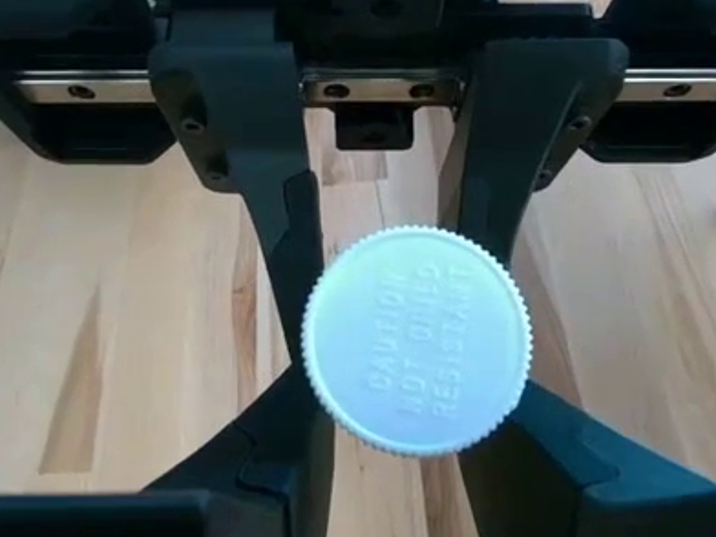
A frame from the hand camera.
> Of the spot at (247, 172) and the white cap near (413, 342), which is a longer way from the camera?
The spot at (247, 172).
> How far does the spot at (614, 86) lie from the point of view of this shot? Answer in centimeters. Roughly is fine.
12 centimeters.
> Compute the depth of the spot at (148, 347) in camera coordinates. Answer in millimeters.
354 millimeters.
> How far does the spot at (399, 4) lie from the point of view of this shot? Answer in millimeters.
120 millimeters.
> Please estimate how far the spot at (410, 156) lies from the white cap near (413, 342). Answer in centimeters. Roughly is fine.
34 centimeters.
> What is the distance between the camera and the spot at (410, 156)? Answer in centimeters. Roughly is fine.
40 centimeters.
